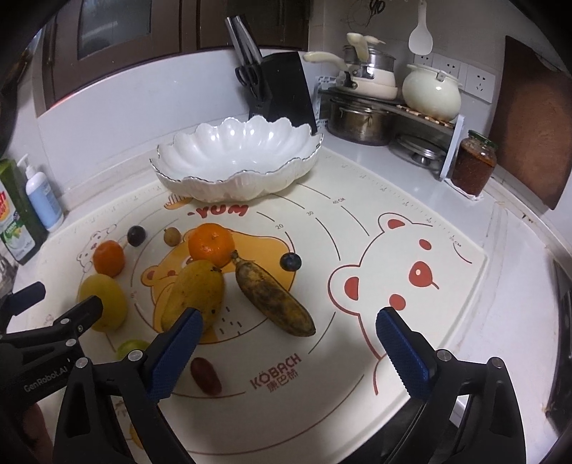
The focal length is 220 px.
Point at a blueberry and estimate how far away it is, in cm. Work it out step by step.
Pixel: (290, 261)
Opposite edges: (280, 261), (301, 262)
Apparent span = √((301 - 280)² + (262 - 261)²) = 21 px
True span ≈ 2.2 cm
Depth = focal length · true span / apparent span = 220 · 2.2 / 21 = 23.0 cm
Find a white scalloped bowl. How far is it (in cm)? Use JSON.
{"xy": [228, 186], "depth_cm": 24.5}
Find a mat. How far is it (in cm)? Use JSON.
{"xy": [446, 303], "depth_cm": 19.6}
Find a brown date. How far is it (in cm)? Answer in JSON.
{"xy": [205, 375], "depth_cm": 13.7}
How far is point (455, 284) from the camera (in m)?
0.214
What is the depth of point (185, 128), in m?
0.430
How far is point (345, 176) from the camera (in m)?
0.380
